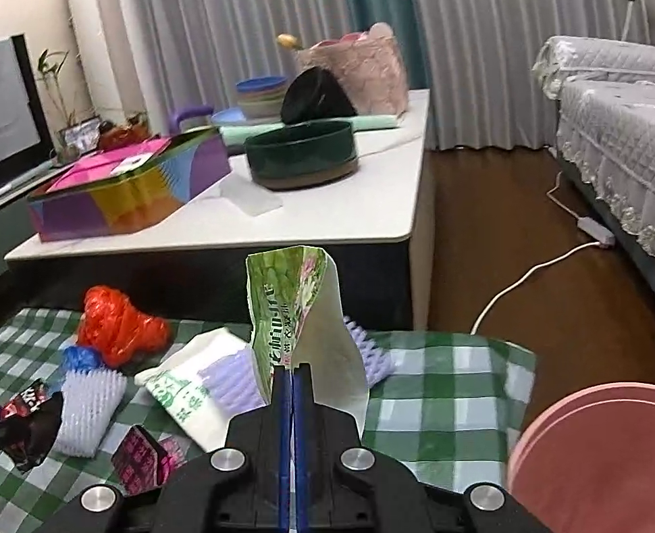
* **depth reading for the surface at (572,178):** 134 cm
* **the surface at (491,321) z-depth:** 85 cm
* **the surface at (227,207) vs the surface at (227,115) closest:** The surface at (227,207)
* **the surface at (592,236) camera range:** 106 cm
